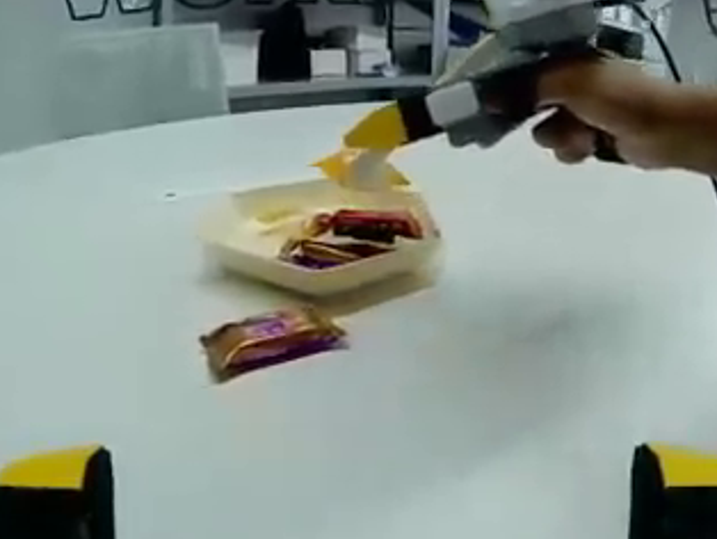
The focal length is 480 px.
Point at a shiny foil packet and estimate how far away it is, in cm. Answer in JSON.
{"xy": [268, 341], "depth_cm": 28.6}
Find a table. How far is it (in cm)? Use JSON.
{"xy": [313, 446], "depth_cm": 23.1}
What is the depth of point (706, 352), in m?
0.29
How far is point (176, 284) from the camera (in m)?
0.38
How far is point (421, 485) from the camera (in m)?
0.21
